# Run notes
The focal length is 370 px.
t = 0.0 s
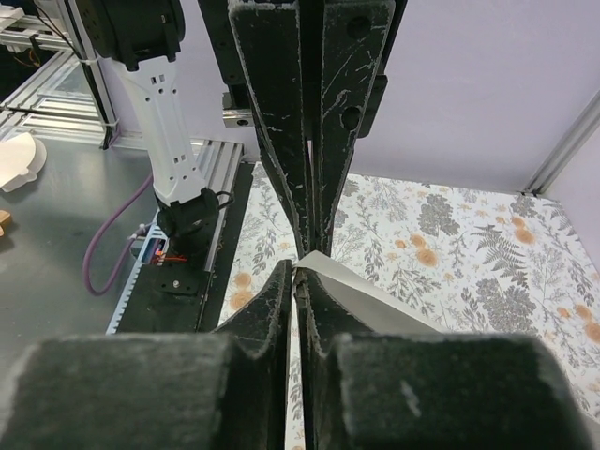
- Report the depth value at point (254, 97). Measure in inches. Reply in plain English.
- About 5.1 inches.
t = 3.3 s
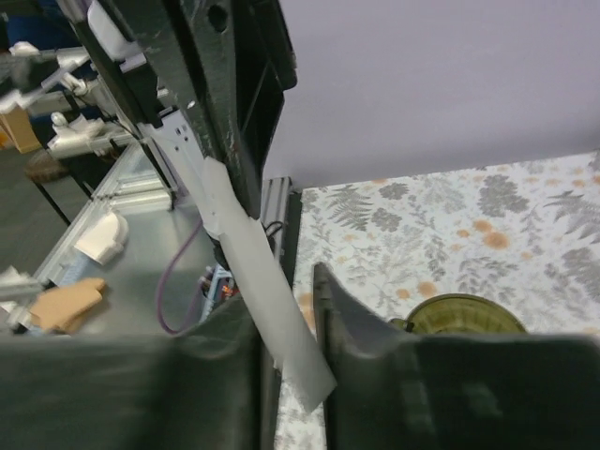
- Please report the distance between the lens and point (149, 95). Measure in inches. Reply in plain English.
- 17.9 inches.
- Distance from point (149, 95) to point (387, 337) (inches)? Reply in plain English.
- I get 18.5 inches.
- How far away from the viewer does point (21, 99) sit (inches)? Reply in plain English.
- Point (21, 99) sits about 24.5 inches away.
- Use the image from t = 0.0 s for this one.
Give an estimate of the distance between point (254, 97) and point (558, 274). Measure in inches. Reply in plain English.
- Roughly 30.8 inches.
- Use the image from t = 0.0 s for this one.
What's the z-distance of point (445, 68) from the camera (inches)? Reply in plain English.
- 27.8 inches or so.
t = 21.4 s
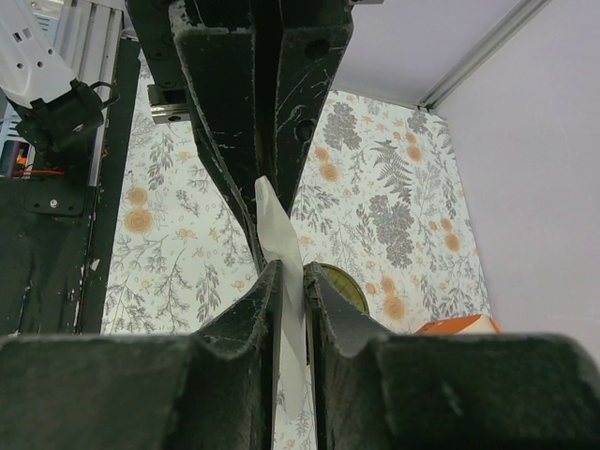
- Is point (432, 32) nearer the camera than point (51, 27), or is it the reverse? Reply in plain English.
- It looks like point (51, 27) is nearer.
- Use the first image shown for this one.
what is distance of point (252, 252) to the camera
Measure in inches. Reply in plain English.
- Maybe 26.2 inches.
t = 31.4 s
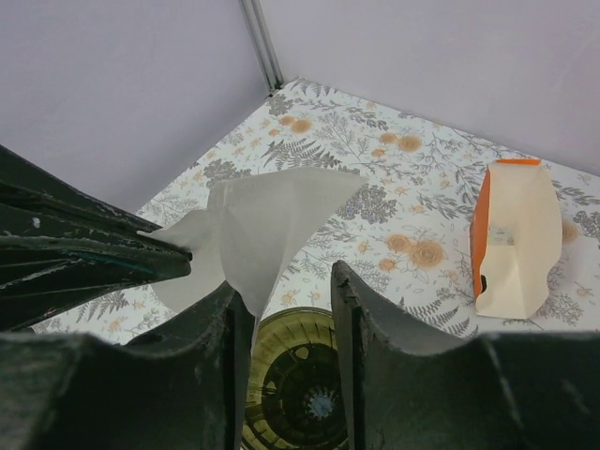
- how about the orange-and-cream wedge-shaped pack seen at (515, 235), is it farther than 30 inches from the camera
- No.
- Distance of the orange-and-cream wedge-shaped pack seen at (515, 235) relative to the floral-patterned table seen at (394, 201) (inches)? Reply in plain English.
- Straight line: 6.8 inches.
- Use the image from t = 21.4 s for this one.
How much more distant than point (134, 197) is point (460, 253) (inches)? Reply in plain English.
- Looks like 8.3 inches.
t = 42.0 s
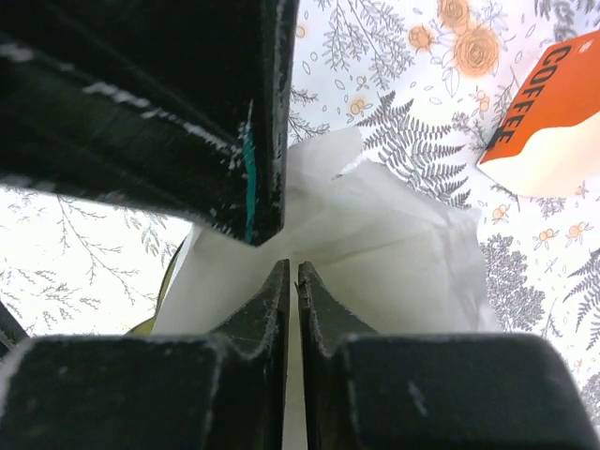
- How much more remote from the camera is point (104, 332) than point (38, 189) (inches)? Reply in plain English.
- Approximately 10.1 inches.
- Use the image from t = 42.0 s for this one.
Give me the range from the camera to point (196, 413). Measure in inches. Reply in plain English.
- The camera is 1.2 inches from point (196, 413).
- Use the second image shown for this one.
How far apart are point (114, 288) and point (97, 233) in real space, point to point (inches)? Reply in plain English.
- ~7.2 inches
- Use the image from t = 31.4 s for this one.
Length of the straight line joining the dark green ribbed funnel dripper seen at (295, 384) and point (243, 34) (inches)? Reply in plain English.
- 27.9 inches or so.
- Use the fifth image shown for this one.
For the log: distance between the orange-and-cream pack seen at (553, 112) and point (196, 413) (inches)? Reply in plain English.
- approx 13.6 inches
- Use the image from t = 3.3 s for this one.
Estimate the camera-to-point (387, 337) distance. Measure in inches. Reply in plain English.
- I'd say 2.9 inches.
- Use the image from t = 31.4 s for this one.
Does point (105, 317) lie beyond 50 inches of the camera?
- No.
